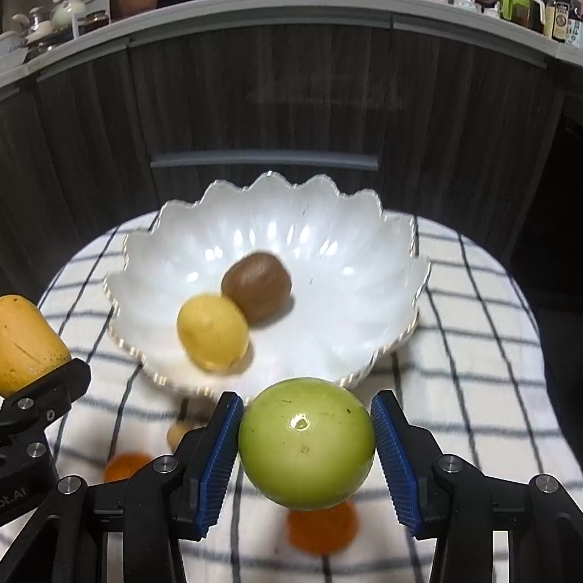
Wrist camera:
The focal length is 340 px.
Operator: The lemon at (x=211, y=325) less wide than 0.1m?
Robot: yes
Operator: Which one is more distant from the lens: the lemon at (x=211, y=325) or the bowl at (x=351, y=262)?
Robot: bowl
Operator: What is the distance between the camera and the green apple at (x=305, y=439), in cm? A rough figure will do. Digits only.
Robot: 9
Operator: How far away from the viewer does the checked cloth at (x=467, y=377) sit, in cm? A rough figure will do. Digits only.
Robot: 28
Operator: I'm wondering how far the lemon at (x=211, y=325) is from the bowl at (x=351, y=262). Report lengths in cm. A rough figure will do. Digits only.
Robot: 17
